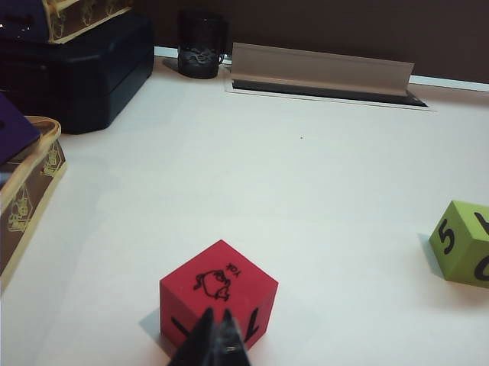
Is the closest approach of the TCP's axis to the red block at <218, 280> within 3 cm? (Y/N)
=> N
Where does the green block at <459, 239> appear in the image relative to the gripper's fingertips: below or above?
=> In the image, the green block at <459, 239> is above the gripper's fingertips.
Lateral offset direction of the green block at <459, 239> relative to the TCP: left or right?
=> For the green block at <459, 239>, it's right.
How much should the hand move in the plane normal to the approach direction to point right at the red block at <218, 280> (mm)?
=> It's 11 mm left and 68 mm down.
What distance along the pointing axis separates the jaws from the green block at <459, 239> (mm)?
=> 167 mm or so.
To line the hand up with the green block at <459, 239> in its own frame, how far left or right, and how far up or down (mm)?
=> It's 180 mm right and 101 mm down.
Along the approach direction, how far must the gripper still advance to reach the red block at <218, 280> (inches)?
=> Roughly 3.3 in ahead of the tips.
